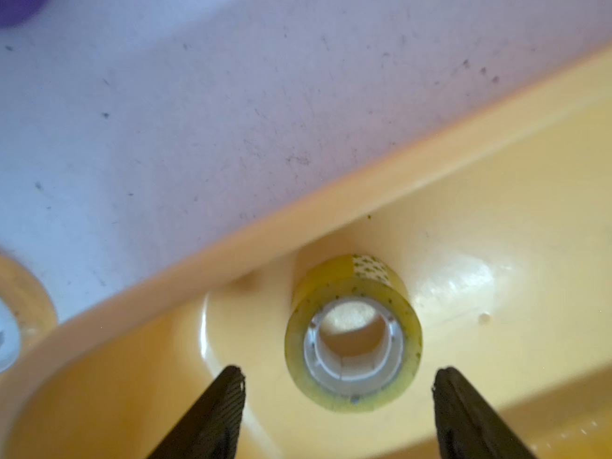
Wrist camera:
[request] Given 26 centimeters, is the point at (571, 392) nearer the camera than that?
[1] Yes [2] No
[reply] [1]
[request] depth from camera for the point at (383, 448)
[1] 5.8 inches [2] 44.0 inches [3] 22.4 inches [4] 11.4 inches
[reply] [1]
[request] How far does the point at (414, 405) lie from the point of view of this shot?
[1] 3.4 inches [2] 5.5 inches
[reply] [2]
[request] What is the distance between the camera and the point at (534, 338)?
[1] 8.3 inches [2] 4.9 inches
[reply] [2]
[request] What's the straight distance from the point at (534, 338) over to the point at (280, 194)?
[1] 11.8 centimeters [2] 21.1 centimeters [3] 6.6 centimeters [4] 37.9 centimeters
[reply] [1]
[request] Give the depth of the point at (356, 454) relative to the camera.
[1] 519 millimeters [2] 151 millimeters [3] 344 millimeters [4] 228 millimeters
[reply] [2]
